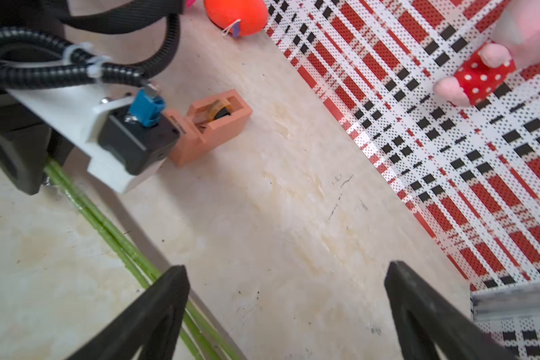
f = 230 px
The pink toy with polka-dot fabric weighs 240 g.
How far in front of the tool tip does the orange tape dispenser seen at (214, 126) sit along the gripper's pointing direction, ignoring sideways offset? I need it in inches. Answer in JSON.

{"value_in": 8.3}

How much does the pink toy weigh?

The pink toy weighs 240 g.

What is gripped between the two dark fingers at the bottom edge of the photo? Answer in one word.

Nothing

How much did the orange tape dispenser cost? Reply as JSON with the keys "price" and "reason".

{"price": null, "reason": "The photo does not show what it cost, so I can't tell."}

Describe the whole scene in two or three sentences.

A pale, marbled surface has an orange tape dispenser on it, and green stems run along the left side beside a piece of robotic equipment with black ribbed cables. At the upper right is a red, black and white checked woven surface with part of a pink toy in red polka-dot fabric. Two dark gripper fingers reach in from the bottom edge.

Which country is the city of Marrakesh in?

Marrakesh is in Morocco.

